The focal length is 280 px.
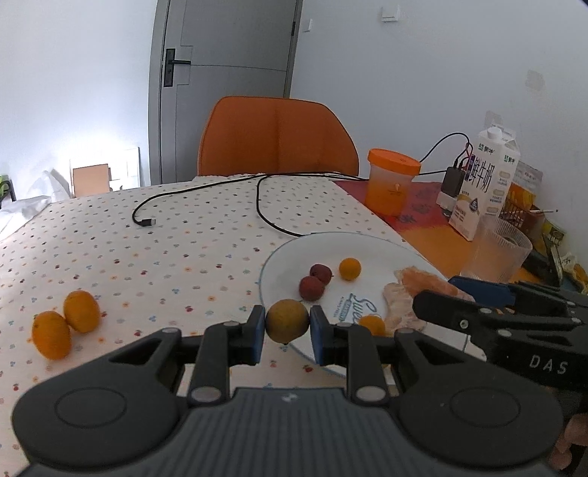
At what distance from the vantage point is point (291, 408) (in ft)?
0.177

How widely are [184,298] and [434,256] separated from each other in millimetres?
362

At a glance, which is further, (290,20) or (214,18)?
(290,20)

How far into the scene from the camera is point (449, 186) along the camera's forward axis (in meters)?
0.587

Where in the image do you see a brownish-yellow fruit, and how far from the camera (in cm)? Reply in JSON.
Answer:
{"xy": [287, 320], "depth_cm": 13.2}

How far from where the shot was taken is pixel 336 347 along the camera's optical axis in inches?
3.83

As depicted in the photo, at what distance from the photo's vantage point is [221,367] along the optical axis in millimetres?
70

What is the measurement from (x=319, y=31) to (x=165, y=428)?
1731 millimetres

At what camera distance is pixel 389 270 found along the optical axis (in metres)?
0.317

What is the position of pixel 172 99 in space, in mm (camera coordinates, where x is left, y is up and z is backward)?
(697, 810, -1371)

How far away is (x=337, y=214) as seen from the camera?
1.548ft

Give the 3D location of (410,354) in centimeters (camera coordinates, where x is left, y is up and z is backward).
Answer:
(-3.6, -3.5, -7.6)

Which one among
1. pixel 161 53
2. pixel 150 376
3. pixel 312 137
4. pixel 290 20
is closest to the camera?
pixel 150 376

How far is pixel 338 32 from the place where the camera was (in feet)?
3.750

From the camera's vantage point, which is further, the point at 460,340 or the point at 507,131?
the point at 507,131

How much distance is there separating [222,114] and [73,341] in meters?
0.646

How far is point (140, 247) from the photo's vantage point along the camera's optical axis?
0.320 m

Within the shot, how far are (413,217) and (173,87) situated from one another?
1.486 metres
